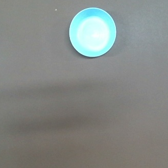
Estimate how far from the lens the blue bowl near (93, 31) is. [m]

Depth: 0.541 m.

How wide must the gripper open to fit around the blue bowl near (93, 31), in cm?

I'd estimate 12.5 cm.

